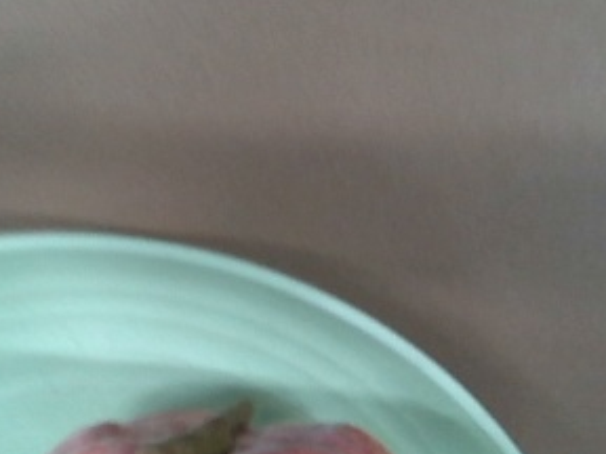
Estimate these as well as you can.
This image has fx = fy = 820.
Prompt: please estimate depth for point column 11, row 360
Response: 176 mm

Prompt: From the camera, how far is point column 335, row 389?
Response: 181 mm

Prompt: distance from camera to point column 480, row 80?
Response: 182 mm

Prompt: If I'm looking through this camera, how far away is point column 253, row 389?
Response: 182 mm

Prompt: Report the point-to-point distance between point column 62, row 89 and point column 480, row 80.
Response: 91 mm

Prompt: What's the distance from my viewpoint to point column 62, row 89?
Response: 174 mm

